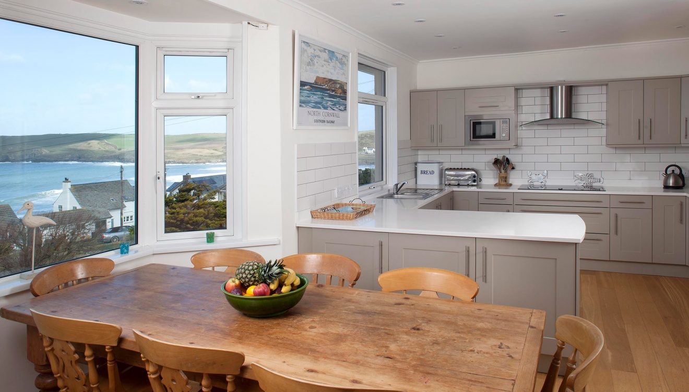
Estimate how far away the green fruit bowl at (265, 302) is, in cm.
204.7
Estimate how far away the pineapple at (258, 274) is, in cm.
206.8
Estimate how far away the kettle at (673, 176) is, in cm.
547.7
